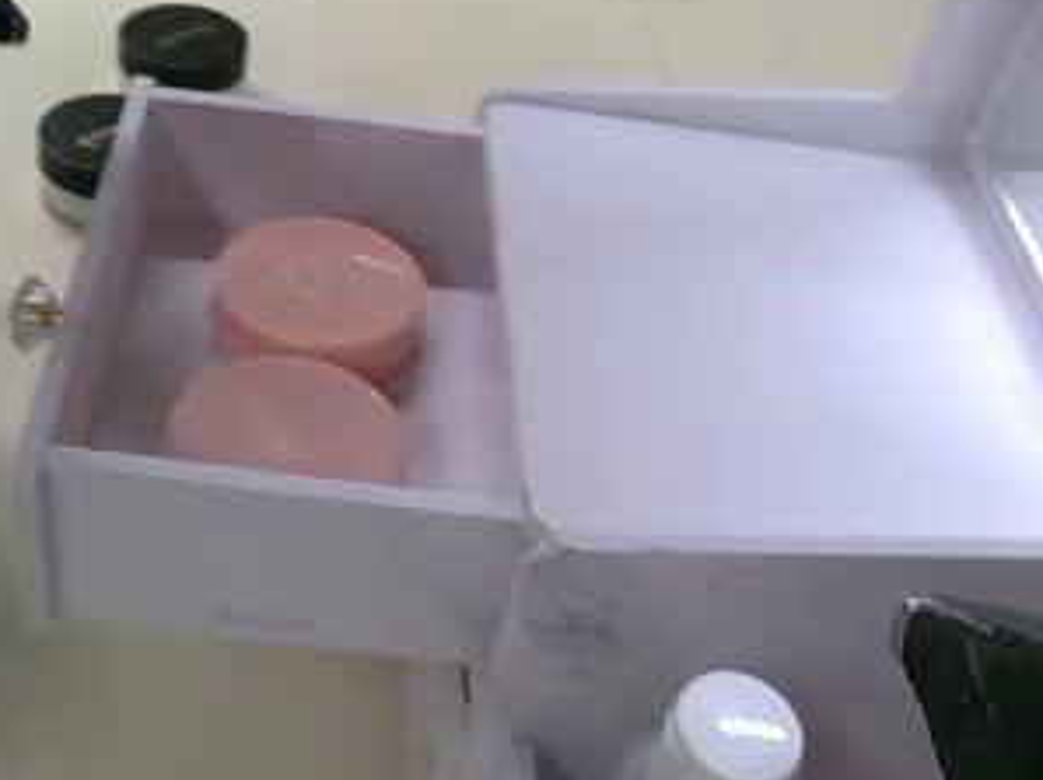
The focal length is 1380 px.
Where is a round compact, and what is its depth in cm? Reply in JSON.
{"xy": [264, 414], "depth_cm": 29.6}
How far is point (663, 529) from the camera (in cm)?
24.0
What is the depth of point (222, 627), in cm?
28.2
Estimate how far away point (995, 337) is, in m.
0.282
